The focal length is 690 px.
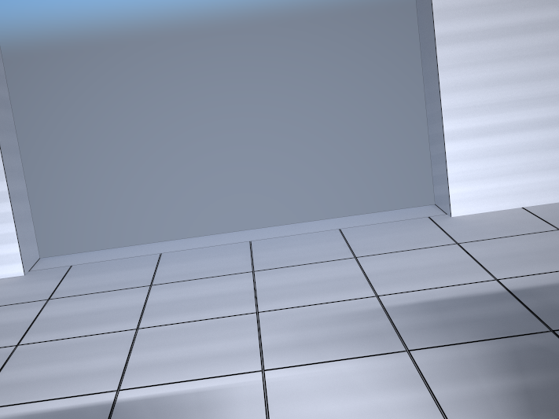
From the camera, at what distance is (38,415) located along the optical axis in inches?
110

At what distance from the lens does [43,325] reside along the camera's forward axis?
145 inches

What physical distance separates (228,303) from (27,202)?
191 cm

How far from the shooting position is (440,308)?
332 cm

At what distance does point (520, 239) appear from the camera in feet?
13.4

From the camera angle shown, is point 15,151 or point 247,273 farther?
point 15,151

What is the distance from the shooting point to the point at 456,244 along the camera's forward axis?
413 centimetres

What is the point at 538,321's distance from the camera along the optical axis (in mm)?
3084

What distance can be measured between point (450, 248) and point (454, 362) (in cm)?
134

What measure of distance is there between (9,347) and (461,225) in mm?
2751

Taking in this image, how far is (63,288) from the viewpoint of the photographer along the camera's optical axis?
421cm

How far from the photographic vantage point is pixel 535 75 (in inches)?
176

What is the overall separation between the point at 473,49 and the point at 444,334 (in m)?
2.11

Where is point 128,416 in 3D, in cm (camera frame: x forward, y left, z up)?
(271, 58, -79)

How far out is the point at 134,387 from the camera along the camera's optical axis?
115 inches

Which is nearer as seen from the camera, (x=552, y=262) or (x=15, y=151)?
(x=552, y=262)

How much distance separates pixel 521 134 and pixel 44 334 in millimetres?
3152

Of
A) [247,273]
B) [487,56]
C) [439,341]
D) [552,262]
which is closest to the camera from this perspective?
[439,341]

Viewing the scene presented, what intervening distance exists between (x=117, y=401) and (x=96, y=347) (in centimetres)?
58

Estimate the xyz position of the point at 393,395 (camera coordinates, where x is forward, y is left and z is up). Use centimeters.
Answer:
(264, -42, -68)

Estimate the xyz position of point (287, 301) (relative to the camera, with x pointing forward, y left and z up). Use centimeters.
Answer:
(361, -4, -47)

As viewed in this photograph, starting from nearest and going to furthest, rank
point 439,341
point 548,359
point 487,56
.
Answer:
point 548,359, point 439,341, point 487,56

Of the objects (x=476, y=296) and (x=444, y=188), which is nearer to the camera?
(x=476, y=296)
